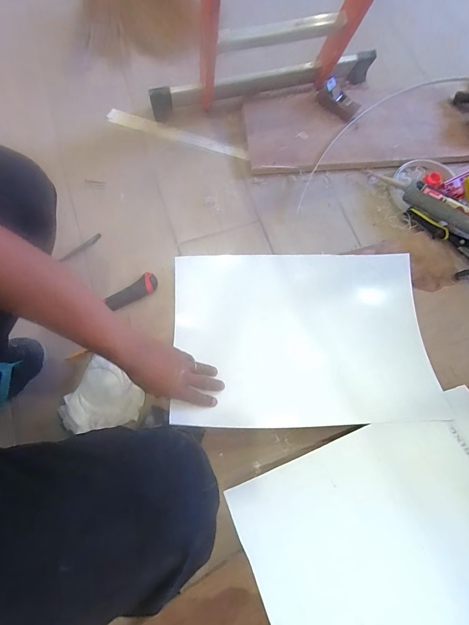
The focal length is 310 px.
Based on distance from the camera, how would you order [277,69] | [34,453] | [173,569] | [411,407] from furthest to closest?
[277,69] → [411,407] → [34,453] → [173,569]

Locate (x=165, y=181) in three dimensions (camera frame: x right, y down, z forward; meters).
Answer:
(-0.160, -0.307, 0.730)

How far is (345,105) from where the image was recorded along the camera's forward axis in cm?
78.5

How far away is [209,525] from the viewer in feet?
0.93

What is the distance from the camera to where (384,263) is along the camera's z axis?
0.68 metres

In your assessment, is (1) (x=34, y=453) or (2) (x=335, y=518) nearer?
(1) (x=34, y=453)

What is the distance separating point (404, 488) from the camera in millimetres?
504

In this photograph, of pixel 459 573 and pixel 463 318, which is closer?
pixel 459 573

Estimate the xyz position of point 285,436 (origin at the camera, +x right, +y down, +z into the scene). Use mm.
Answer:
(97, 236, 599)

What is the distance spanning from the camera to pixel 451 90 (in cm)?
82.9

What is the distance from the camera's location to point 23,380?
61.3cm

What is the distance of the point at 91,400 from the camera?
0.60 metres

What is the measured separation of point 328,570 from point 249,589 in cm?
17.9

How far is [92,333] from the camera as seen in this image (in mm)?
384

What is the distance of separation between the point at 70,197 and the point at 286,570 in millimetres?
776

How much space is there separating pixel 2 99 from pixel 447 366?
1.37 meters

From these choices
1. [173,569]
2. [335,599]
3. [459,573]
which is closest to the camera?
[173,569]

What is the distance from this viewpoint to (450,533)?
0.47m

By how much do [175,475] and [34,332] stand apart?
0.51 m

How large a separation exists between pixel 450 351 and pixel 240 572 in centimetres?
58.8

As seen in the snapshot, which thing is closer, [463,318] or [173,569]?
[173,569]

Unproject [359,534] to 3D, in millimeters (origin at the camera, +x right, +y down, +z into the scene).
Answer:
(181, 322, 455)

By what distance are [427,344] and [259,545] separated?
0.51 metres
